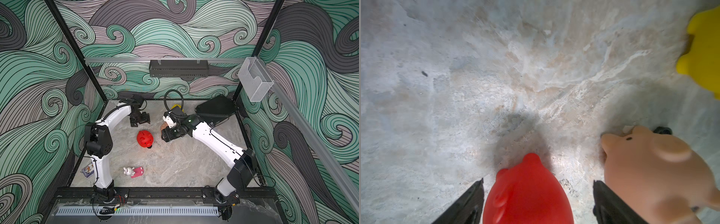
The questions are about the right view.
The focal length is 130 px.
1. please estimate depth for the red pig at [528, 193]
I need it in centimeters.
13.0
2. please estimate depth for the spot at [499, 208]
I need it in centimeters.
12.4
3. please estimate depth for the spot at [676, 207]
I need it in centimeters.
11.9
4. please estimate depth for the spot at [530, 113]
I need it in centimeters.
17.6
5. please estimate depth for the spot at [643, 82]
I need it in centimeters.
18.9
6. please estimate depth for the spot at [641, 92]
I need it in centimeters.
19.3
